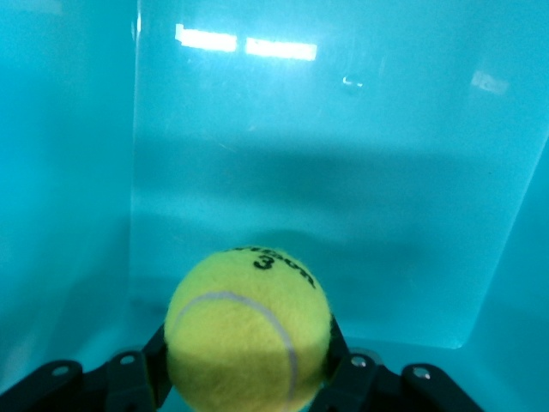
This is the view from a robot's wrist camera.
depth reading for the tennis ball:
107 mm
